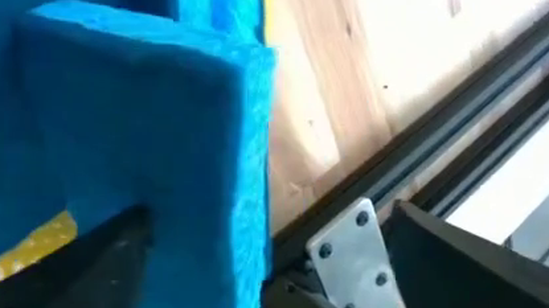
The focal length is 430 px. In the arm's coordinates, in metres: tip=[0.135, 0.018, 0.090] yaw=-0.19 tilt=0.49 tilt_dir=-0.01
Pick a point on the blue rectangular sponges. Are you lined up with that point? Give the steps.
Blue rectangular sponges: pixel (99, 119)
Where the gripper would land: (148, 138)
Offset right in the image ≈ -0.037 m
Offset up in the image ≈ 0.028 m
Image right, in the arm's axes = (cos(yaw), sin(yaw)) = (cos(-0.19), sin(-0.19)) = (0.982, -0.189)
Image up, in the arm's axes = (-sin(yaw), cos(yaw)) = (0.189, 0.982)
Move = offset right · image right + offset up · image up = -0.037 · (0.982, -0.189) + 0.028 · (0.189, 0.982) = (-0.031, 0.034) m
Goal = tip + move = (0.135, 0.018) + (-0.031, 0.034) = (0.104, 0.052) m
Distance to move = √((-0.031)² + 0.034²) = 0.046 m
Lined up (within 0.02 m)? 0.046 ≥ 0.02, so no
